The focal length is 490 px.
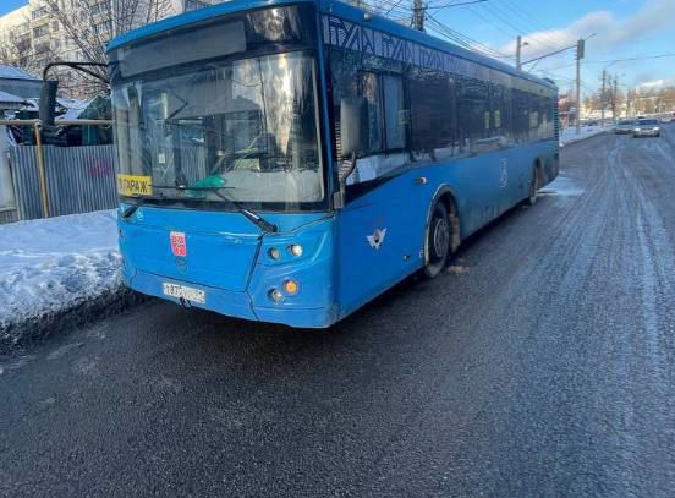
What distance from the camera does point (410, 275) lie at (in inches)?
235

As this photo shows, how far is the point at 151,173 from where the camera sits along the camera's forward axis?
4.30m

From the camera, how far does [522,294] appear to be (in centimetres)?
578

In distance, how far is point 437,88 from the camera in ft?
19.9

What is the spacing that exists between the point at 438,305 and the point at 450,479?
2.72 metres

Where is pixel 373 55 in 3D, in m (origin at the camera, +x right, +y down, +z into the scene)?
(0.30, -1.80, 4.48)

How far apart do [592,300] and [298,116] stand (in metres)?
3.75

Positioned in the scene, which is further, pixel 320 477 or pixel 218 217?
pixel 218 217

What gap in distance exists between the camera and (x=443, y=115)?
20.5 feet

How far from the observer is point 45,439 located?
3.06 meters

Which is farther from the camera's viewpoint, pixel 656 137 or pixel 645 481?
pixel 656 137

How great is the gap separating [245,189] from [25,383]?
7.94ft

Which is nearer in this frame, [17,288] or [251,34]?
[251,34]

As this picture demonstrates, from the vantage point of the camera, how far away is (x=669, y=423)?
11.4 ft

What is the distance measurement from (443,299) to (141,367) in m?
3.25

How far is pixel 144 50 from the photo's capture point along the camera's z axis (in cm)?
406

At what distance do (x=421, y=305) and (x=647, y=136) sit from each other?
4168 centimetres

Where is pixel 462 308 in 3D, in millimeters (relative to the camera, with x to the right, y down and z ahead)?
(1210, 571, 5375)

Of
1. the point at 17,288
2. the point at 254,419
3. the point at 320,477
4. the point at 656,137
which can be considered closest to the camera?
the point at 320,477

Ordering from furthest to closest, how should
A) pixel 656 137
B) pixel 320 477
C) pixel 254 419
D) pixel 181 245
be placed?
pixel 656 137, pixel 181 245, pixel 254 419, pixel 320 477

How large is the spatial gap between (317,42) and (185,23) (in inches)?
46.6

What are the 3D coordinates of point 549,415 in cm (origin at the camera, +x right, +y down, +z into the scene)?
(129, 103, 353)

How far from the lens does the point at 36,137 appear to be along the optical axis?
9795 millimetres
